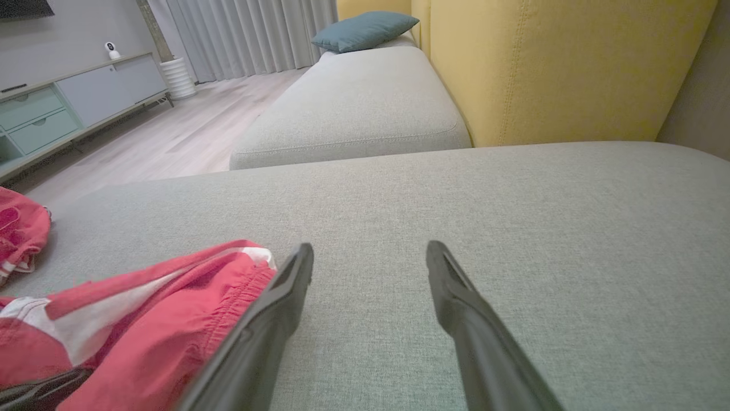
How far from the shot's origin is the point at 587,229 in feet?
0.81

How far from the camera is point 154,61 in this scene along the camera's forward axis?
2480 mm

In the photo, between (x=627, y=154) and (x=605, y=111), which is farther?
(x=605, y=111)

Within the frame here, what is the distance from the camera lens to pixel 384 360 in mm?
185

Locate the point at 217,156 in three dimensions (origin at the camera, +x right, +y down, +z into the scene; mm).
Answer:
(-810, -395, 1526)

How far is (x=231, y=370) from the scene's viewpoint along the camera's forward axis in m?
0.06

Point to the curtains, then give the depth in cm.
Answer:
(251, 34), 320.1 cm

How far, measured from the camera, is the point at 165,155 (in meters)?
1.65

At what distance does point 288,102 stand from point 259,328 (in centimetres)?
83.9

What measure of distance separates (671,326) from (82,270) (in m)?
0.53

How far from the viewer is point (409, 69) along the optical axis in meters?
0.94

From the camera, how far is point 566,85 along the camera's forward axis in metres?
0.43

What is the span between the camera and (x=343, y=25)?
1.53m

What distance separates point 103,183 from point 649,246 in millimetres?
2081

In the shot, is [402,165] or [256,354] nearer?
[256,354]

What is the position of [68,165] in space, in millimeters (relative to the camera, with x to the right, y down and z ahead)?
(-2000, -421, 1798)

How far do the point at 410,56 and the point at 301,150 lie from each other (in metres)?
0.84

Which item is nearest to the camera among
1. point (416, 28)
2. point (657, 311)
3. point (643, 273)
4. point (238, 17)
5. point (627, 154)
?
point (657, 311)
